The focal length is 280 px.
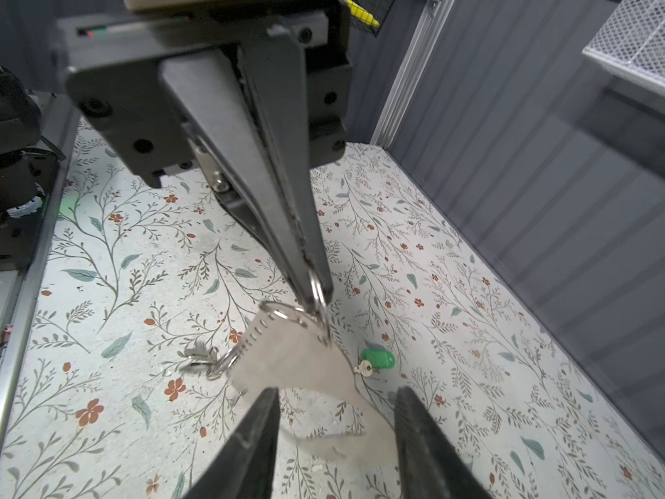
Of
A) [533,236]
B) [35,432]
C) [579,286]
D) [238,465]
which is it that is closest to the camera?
[238,465]

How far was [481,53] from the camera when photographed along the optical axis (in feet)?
2.01

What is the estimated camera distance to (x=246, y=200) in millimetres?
91

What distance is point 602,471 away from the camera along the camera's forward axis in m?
0.36

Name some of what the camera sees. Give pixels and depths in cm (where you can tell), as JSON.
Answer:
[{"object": "keyring", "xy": [295, 354]}, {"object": "green tag", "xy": [376, 361], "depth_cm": 36.5}]

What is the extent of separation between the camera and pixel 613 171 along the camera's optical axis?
444 millimetres

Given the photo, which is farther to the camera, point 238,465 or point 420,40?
point 420,40

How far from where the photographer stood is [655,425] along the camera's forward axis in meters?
0.43

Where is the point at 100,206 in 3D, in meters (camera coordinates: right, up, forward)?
(-0.322, 0.057, 0.396)

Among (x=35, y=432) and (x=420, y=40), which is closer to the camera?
(x=35, y=432)

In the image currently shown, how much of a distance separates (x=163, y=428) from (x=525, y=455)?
407mm

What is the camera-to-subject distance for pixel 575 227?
0.49 m

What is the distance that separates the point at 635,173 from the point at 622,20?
0.678 ft

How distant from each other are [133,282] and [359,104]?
711 mm

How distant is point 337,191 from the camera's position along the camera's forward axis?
614mm

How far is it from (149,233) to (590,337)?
738 mm

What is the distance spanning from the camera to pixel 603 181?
0.46 m

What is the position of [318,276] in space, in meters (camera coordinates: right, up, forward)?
(-0.004, -0.008, 0.088)
